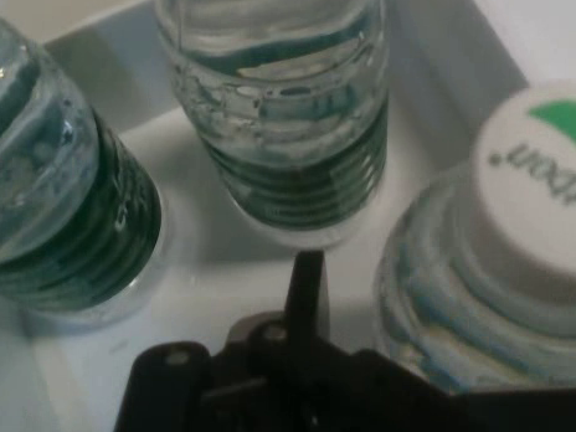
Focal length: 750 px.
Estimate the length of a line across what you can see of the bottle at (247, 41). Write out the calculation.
True size ≈ 5.4 cm
Edges: (166, 49), (383, 30)
Size in the image = √((383 − 166)² + (49 − 30)²) = 218 px
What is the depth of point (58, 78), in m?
0.20
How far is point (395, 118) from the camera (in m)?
0.32
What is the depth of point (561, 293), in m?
0.13
